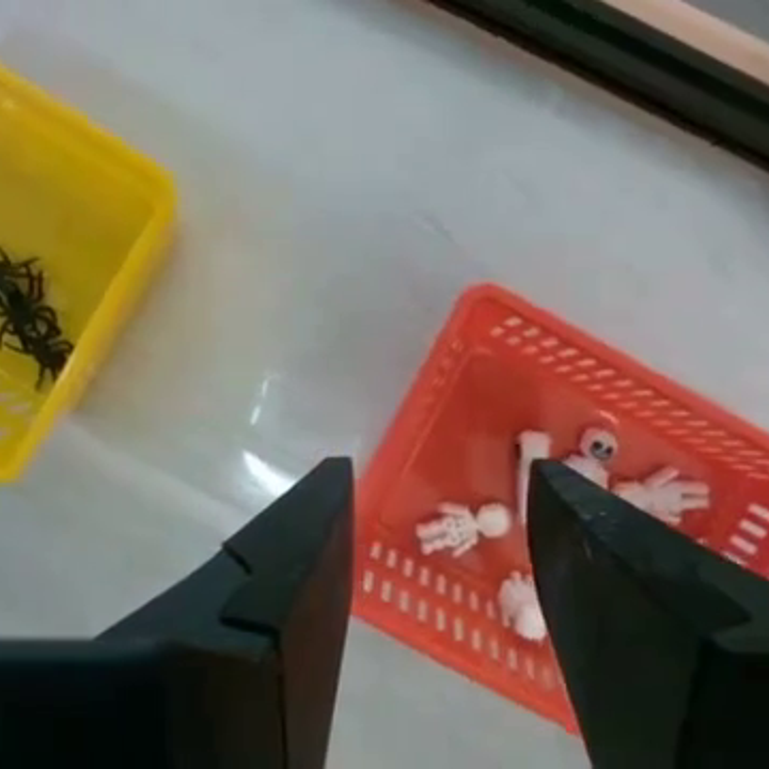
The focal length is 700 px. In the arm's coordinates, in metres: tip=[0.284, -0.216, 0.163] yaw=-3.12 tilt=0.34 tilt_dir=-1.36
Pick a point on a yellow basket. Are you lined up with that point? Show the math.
Yellow basket: at (50, 191)
Going straight down, the gripper lands at: (444, 420)
Error right in the picture ≈ -0.149 m
Error up in the picture ≈ 0.088 m
Picture right, in the arm's axes = (cos(yaw), sin(yaw)) = (cos(-3.12), sin(-3.12)) = (-1.000, -0.022)
Picture up, in the arm's axes = (-sin(yaw), cos(yaw)) = (0.022, -1.000)
Move = error right * picture right + error up * picture up = -0.149 * (-1.000, -0.022) + 0.088 * (0.022, -1.000) = (0.151, -0.085) m
Goal = tip + move = (0.284, -0.216) + (0.151, -0.085) = (0.435, -0.301) m
Distance to move = sqrt(0.151^2 + (-0.085)^2) = 0.173 m
Lined up (within 0.02 m)? 0.173 >= 0.02, so no
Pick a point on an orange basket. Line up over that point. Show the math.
Orange basket: at (520, 374)
Going straight down, the gripper lands at: (444, 420)
Error right in the picture ≈ 0.029 m
Error up in the picture ≈ 0.017 m
Picture right, in the arm's axes = (cos(yaw), sin(yaw)) = (cos(-3.12), sin(-3.12)) = (-1.000, -0.022)
Picture up, in the arm's axes = (-sin(yaw), cos(yaw)) = (0.022, -1.000)
Move = error right * picture right + error up * picture up = 0.029 * (-1.000, -0.022) + 0.017 * (0.022, -1.000) = (-0.029, -0.018) m
Goal = tip + move = (0.284, -0.216) + (-0.029, -0.018) = (0.255, -0.234) m
Distance to move = sqrt((-0.029)^2 + (-0.018)^2) = 0.034 m
Lined up before moving (within 0.02 m)? 0.034 >= 0.02, so no
